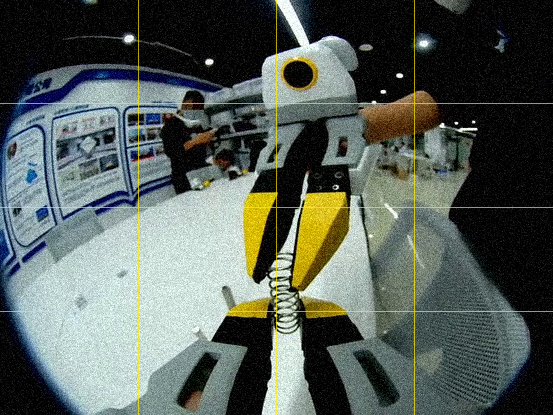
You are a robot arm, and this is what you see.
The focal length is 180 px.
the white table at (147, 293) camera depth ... 11.6 inches
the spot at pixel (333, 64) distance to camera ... 3.8 inches
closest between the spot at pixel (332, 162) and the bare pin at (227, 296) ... The spot at pixel (332, 162)
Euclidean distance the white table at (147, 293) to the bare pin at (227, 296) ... 8.6 inches
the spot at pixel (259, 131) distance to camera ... 87.8 inches
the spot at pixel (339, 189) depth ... 3.5 inches
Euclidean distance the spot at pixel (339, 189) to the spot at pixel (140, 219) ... 41.1 inches
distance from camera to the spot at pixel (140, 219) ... 30.3 inches
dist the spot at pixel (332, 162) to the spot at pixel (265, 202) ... 1.8 inches
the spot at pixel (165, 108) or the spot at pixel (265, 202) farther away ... The spot at pixel (165, 108)
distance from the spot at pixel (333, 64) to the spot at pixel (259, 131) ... 92.7 inches
